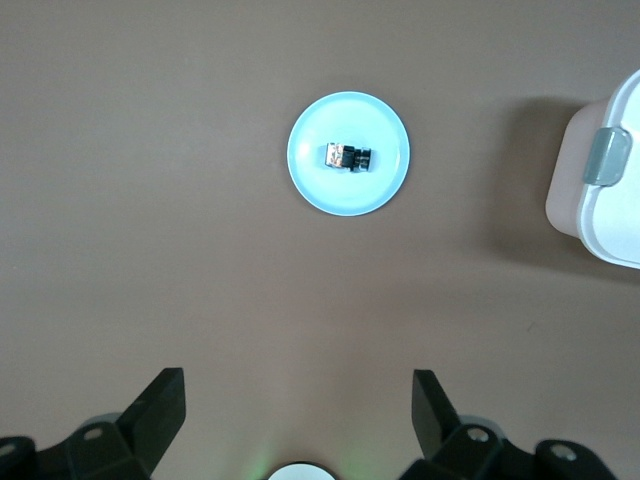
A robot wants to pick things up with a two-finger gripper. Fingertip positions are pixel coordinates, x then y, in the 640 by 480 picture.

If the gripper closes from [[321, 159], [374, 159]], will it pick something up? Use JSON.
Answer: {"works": true}

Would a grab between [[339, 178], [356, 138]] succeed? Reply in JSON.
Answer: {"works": true}

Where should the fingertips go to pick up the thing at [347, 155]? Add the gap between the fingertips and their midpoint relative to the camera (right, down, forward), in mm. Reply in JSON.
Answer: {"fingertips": [[345, 177], [351, 140]], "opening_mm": 56, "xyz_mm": [39, -131, 600]}

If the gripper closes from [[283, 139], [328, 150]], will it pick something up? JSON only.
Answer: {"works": false, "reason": "blocked"}

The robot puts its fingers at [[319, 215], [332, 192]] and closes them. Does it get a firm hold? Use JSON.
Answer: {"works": true}

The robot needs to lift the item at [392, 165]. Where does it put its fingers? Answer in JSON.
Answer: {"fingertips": [[375, 157], [414, 160]]}

